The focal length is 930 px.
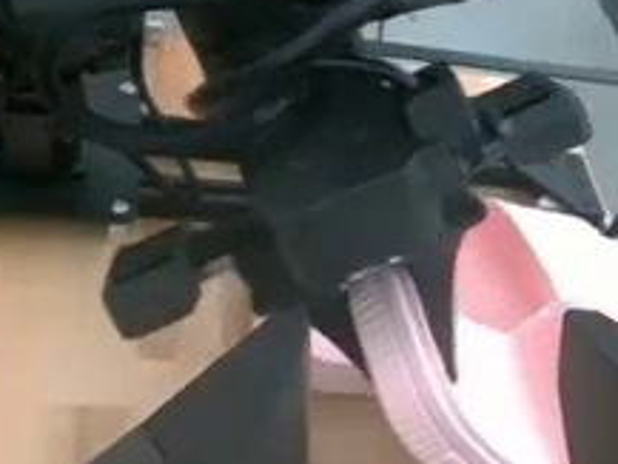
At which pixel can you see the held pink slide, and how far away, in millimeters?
(516, 334), 462 millimeters

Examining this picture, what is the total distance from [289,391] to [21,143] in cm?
47.6

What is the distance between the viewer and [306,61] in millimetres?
273

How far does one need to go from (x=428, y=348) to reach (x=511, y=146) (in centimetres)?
7.5

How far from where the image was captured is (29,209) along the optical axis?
53.7 cm

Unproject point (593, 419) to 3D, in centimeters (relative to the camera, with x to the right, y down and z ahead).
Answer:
(2.9, 1.9, 9.4)

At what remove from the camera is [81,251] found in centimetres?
54.9

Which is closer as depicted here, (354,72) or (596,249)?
(354,72)

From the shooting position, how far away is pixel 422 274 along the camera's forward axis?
0.995 ft

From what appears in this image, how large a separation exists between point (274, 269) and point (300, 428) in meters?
0.235

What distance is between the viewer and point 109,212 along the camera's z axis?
545mm

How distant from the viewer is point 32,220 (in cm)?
55.7

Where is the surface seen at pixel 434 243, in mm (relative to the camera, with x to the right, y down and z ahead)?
(40, 3, 294)

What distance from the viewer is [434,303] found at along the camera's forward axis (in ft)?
1.010

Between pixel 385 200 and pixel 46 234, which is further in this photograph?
pixel 46 234

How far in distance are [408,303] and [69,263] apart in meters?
0.289

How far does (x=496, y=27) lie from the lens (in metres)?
2.434
